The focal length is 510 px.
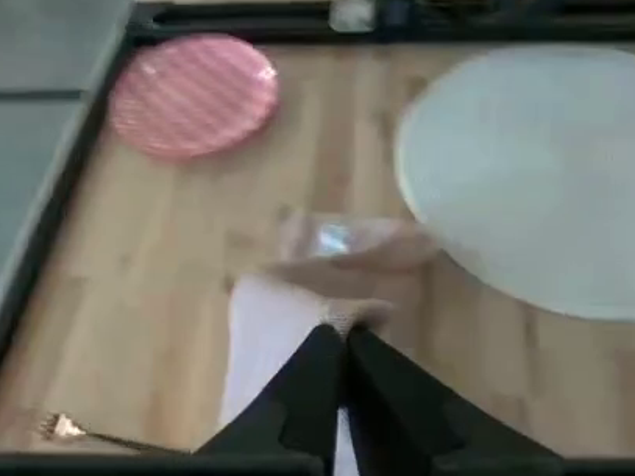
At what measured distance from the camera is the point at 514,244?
1.662 ft

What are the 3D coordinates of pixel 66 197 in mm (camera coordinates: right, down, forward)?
(-291, -47, 572)

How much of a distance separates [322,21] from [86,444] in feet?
1.930

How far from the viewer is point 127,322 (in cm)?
48.6

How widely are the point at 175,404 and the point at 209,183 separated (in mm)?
250

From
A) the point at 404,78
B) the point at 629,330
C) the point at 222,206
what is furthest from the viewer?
the point at 404,78

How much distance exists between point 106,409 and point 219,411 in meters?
0.104

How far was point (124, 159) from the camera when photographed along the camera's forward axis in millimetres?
601

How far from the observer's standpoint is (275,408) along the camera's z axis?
0.067 metres

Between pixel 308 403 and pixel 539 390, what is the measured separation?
1.383 feet

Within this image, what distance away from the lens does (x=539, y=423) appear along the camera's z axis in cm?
41.6

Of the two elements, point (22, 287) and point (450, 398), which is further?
point (22, 287)

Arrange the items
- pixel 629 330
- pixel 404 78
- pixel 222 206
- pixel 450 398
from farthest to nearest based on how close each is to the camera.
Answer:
pixel 404 78 → pixel 222 206 → pixel 629 330 → pixel 450 398

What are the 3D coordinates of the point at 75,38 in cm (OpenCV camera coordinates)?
(-96.2, -79.3, 198.4)

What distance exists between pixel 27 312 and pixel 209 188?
231 millimetres

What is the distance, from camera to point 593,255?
0.495 meters

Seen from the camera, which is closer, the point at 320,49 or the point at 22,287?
the point at 22,287

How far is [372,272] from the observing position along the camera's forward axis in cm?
49.3

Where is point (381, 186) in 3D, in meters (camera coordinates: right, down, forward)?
(0.069, -0.056, 0.557)

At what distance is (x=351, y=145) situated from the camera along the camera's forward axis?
0.591 meters

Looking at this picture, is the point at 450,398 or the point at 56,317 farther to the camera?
the point at 56,317

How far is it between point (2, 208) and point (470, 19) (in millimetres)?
1486

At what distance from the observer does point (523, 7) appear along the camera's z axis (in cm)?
65.9
